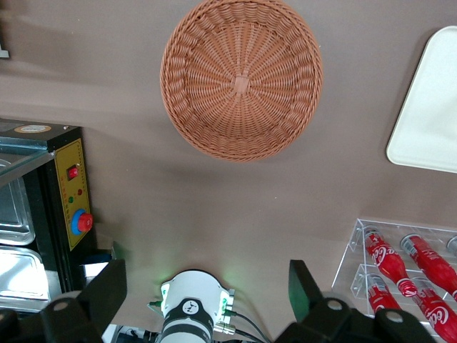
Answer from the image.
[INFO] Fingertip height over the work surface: 45.1 centimeters
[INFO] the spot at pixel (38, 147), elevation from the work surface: 12.4 centimeters
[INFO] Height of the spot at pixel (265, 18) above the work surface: 2.6 centimeters
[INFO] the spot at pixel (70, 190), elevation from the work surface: 8.2 centimeters
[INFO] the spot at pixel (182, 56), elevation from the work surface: 2.5 centimeters
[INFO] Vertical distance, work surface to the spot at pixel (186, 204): 0.0 centimeters
